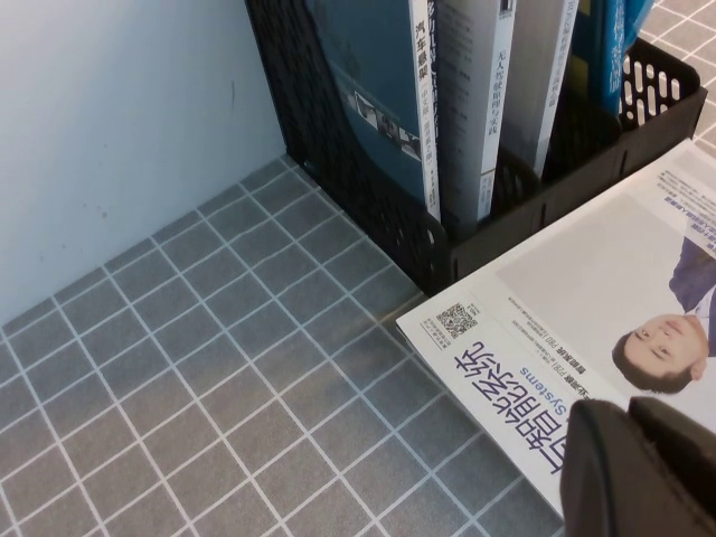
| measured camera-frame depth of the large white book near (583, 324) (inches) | 18.3 |
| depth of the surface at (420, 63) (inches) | 14.6 |
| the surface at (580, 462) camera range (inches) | 4.1 |
